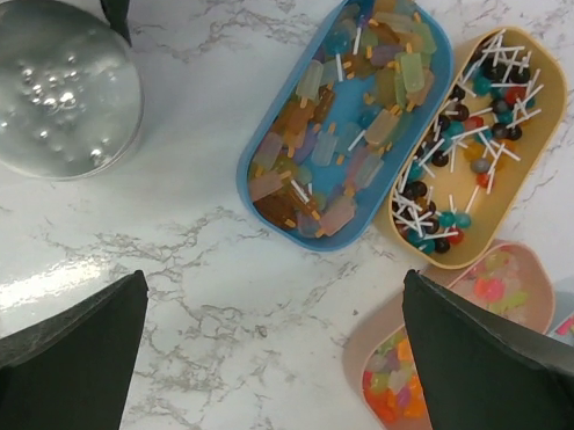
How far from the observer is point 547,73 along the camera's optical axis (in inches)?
14.47

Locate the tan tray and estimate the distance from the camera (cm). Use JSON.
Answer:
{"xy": [479, 144], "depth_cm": 38.4}

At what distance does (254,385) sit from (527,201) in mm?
298

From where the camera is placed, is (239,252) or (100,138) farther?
(239,252)

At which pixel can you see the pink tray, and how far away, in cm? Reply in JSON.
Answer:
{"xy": [396, 381], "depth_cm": 38.6}

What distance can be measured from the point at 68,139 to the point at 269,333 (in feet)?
0.73

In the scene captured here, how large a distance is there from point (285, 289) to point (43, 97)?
22.6cm

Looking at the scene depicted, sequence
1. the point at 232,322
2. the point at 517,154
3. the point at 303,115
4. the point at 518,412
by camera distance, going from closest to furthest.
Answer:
1. the point at 518,412
2. the point at 303,115
3. the point at 232,322
4. the point at 517,154

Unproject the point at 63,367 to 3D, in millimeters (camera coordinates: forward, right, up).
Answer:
(91, -46, -31)

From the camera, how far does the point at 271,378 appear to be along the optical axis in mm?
372

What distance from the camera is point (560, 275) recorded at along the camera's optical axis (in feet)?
1.46

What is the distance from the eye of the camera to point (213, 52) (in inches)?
13.03

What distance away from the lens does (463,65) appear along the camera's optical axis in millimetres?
338

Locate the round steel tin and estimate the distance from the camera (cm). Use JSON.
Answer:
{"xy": [44, 92], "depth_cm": 20.4}

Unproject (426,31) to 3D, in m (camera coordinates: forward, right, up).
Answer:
(0.334, 0.102, 0.134)

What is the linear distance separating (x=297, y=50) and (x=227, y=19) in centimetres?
5.6

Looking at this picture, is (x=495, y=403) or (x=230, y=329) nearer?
(x=495, y=403)

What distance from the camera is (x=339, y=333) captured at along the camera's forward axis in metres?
0.38

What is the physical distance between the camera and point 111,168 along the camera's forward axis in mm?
320

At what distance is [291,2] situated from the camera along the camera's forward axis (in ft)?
1.12

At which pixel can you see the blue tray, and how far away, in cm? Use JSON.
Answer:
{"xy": [344, 119], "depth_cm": 35.7}
